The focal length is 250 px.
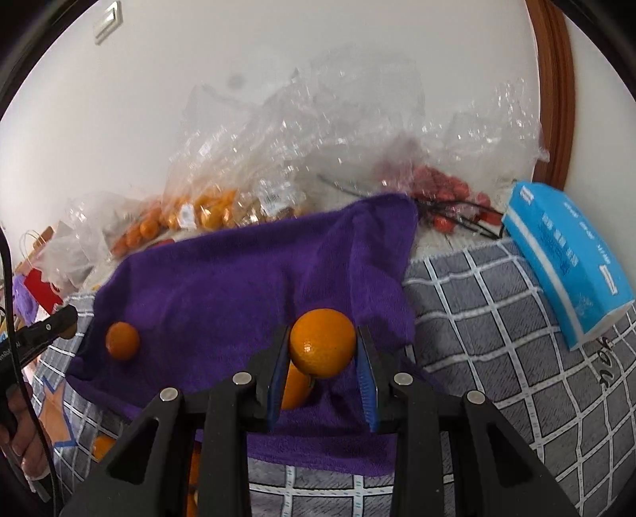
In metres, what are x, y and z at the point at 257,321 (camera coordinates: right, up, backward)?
(-0.055, -0.043, -0.199)

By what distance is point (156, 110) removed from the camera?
293mm

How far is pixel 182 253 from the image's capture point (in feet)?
0.877

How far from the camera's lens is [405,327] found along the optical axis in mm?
127

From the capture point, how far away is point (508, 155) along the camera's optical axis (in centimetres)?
24.0

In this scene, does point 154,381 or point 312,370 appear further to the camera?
point 154,381

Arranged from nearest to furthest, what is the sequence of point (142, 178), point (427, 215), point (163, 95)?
1. point (427, 215)
2. point (163, 95)
3. point (142, 178)

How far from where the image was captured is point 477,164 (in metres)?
0.254

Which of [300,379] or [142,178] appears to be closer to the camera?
[300,379]

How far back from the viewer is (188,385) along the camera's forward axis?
16.3cm

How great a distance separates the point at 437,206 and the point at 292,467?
0.903 ft

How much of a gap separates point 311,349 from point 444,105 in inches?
15.54

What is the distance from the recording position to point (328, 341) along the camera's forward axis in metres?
0.101

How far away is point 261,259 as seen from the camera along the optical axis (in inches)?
10.05

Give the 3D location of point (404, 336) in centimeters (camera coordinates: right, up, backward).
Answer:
(4.4, -3.5, -12.4)

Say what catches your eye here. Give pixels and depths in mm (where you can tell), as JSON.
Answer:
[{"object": "blue tissue pack", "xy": [569, 263]}, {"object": "large orange", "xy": [322, 343], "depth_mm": 100}, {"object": "small orange", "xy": [122, 341], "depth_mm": 173}]

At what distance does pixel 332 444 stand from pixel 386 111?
0.815 feet

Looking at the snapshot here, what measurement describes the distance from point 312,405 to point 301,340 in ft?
0.217
